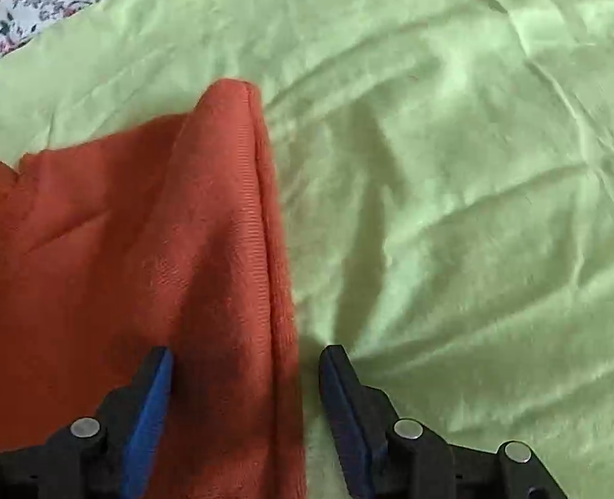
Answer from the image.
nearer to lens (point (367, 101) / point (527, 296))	point (527, 296)
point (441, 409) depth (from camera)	95 mm
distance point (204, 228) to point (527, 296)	102 mm
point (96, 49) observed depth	227 mm
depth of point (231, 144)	129 mm
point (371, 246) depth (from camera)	124 mm
